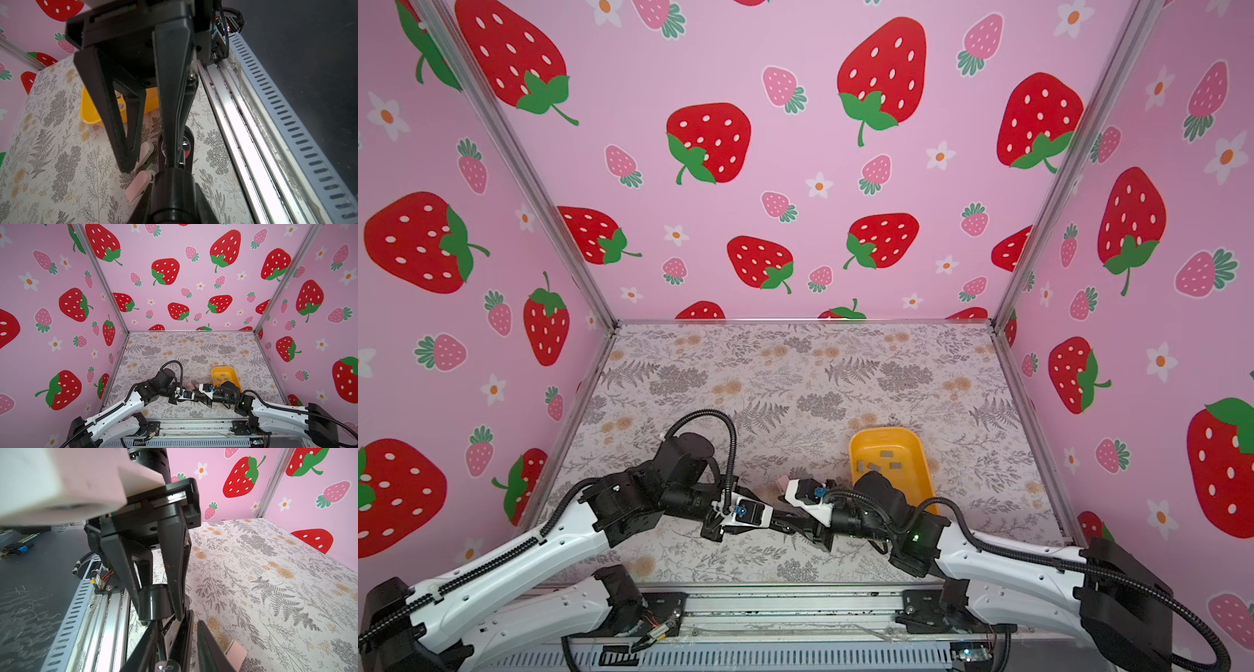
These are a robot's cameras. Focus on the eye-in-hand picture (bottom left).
From the image, the width of the slim black stapler near (x=153, y=603) is estimated at three centimetres.
The camera is separated from the slim black stapler near (x=153, y=603) by ten centimetres.
